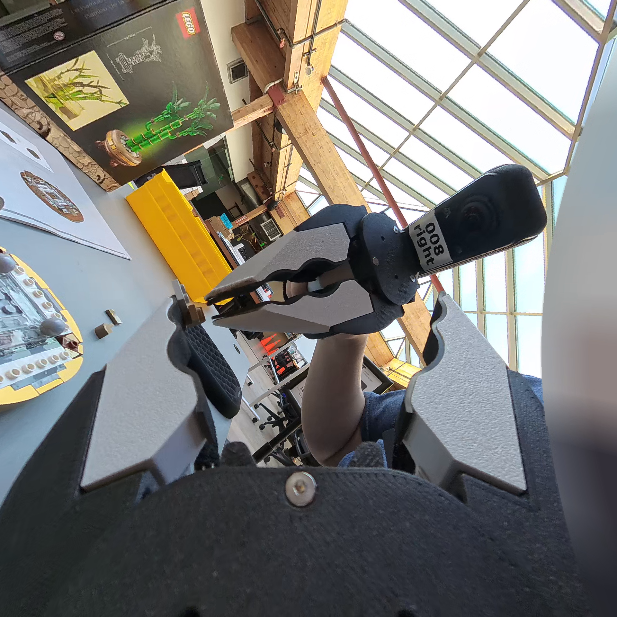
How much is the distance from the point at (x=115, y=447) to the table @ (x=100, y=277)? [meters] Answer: 0.280 meters
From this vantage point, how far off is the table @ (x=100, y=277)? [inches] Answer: 10.7 inches
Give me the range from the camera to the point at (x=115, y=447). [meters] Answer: 0.061 meters
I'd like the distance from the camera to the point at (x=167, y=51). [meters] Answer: 0.343 meters
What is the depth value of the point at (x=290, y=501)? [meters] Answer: 0.050 meters
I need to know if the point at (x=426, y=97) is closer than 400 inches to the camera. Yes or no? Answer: yes
